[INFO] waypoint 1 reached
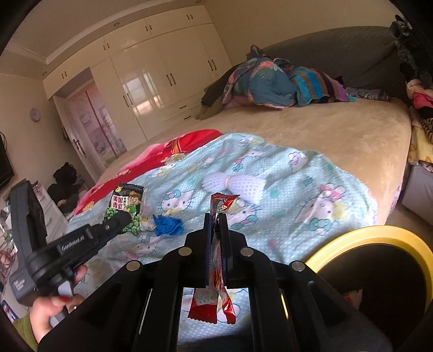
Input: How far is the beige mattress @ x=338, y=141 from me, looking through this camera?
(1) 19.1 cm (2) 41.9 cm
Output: (2) 41.9 cm
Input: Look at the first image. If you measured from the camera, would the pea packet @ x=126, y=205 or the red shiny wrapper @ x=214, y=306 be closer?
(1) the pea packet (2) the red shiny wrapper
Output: (2) the red shiny wrapper
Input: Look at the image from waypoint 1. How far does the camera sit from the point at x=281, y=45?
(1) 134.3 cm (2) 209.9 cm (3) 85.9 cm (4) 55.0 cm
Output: (1) 134.3 cm
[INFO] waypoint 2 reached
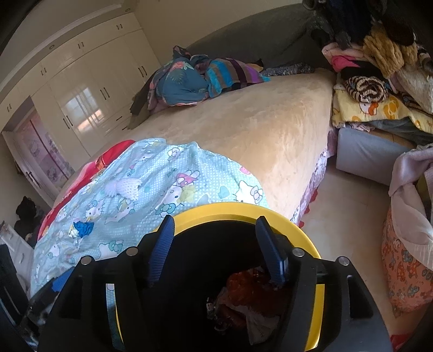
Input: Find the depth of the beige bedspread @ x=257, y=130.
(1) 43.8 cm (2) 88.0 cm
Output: (1) 43.8 cm
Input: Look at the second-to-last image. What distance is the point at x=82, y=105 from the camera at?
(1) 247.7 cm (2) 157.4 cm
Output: (1) 247.7 cm
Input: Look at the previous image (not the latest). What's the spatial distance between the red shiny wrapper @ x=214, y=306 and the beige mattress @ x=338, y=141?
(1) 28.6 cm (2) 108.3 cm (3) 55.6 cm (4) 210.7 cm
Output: (3) 55.6 cm
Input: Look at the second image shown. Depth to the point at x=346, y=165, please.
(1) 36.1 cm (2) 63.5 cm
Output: (2) 63.5 cm
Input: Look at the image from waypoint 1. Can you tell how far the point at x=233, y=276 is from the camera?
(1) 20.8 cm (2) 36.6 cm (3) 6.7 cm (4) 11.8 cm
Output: (3) 6.7 cm
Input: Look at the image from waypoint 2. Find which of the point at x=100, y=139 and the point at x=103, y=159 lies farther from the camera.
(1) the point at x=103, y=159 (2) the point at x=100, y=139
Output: (2) the point at x=100, y=139
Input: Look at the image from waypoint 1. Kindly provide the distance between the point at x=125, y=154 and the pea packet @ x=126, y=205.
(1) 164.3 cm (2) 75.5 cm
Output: (1) 164.3 cm
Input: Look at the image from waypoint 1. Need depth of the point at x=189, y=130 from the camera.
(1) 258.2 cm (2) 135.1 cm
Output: (2) 135.1 cm
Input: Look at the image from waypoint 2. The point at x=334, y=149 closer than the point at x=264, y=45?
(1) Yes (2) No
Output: (1) Yes
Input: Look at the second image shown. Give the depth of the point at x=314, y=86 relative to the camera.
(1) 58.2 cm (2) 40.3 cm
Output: (1) 58.2 cm
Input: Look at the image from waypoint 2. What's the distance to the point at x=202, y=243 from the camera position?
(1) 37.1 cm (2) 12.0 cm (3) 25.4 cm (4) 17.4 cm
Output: (3) 25.4 cm
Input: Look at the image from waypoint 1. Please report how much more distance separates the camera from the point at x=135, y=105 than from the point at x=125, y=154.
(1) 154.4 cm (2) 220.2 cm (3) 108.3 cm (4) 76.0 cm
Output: (4) 76.0 cm
